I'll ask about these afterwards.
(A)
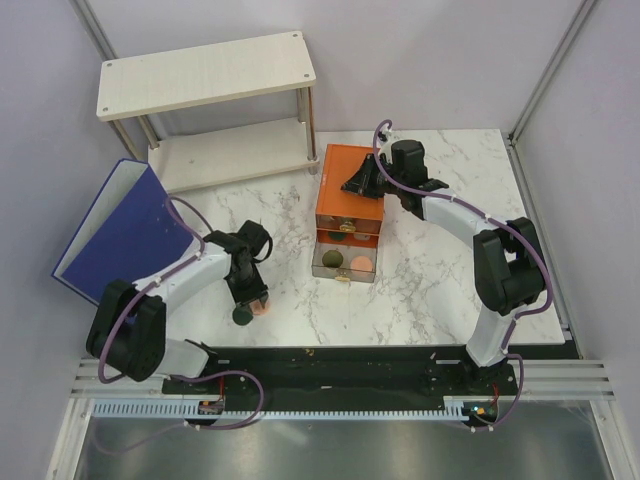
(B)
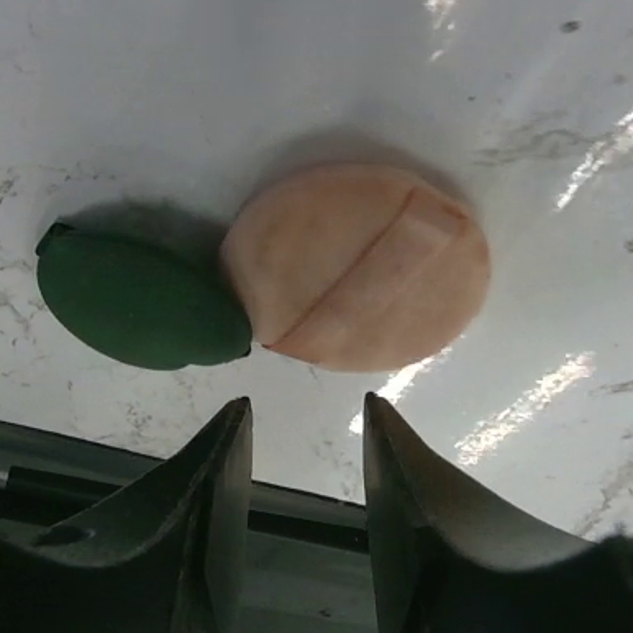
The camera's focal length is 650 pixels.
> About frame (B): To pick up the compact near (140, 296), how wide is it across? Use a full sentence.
The width across the compact near (140, 296) works out to 5.1 centimeters.
